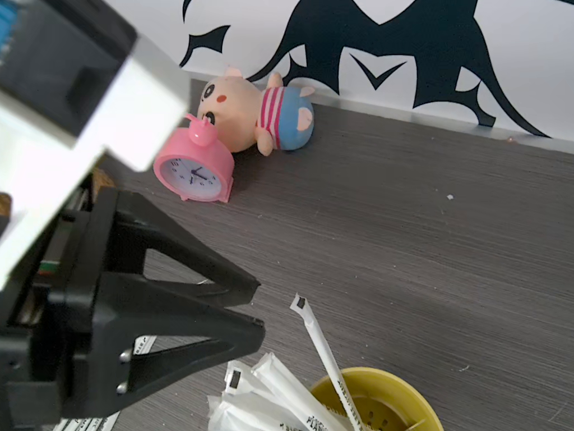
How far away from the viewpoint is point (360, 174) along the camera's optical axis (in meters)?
0.55

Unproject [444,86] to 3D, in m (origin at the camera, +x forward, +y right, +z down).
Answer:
(0.539, 0.219, -0.164)

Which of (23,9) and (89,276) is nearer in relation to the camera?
(23,9)

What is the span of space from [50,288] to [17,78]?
0.07m

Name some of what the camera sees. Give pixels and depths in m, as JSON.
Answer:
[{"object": "round pink alarm clock", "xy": [193, 174], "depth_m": 0.527}, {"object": "pink-and-blue plush pig", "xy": [259, 110], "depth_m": 0.540}]

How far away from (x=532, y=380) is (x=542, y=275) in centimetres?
11.6

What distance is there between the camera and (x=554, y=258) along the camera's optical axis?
436 millimetres

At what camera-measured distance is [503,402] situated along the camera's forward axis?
371mm

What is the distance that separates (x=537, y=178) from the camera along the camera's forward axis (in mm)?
490

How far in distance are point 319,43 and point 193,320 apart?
51.4 cm

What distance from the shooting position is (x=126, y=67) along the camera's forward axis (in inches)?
4.28

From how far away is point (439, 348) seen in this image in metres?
0.41

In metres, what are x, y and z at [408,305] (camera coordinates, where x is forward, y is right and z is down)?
(0.441, 0.146, 0.101)

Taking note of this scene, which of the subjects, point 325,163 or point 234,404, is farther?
point 325,163

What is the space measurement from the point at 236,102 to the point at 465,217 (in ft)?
1.10

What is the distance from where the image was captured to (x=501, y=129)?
54.2 cm

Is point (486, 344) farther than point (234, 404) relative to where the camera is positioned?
Yes

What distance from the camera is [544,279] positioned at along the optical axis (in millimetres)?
425
